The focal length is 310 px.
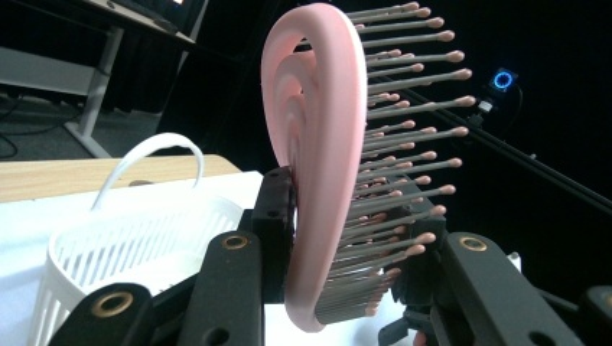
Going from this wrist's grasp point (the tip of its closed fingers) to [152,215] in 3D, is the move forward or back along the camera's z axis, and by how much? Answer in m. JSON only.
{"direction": "forward", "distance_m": 0.133}

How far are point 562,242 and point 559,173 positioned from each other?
0.238 m

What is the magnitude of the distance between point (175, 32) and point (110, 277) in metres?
1.296

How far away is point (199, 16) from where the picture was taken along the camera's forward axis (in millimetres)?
1987

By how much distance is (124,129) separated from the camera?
1965 millimetres

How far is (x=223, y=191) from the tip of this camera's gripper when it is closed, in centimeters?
43.3

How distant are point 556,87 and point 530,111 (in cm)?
10.5

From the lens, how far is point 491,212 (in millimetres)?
1168

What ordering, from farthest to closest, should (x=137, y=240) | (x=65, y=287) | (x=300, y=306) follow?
1. (x=137, y=240)
2. (x=65, y=287)
3. (x=300, y=306)

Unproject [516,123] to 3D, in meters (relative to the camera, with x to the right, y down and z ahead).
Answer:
(0.761, -0.182, 1.129)

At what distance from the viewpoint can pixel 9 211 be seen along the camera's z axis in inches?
11.30

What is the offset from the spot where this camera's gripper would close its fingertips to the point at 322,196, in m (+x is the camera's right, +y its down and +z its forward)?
(-0.006, -0.003, -0.053)

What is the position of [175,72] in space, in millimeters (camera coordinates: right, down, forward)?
(-953, -733, 2275)

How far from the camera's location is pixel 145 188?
41.9 cm

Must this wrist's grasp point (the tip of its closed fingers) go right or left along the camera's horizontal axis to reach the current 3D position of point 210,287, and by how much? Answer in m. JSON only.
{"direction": "left", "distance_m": 0.027}

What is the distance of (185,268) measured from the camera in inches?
11.91

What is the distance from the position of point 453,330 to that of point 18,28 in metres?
1.800

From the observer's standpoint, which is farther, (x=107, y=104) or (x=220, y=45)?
(x=107, y=104)

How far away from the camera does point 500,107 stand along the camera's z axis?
3.775 ft

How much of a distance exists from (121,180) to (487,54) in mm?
1258

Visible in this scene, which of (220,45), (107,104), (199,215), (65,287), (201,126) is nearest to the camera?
(65,287)

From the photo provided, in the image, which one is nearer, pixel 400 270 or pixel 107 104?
pixel 400 270

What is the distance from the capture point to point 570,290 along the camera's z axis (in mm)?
1060

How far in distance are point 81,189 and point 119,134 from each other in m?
1.736

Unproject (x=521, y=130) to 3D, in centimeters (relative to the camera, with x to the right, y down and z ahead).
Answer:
(77.8, -15.5, 112.2)

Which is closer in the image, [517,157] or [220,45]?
[517,157]

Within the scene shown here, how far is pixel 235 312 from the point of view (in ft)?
0.172
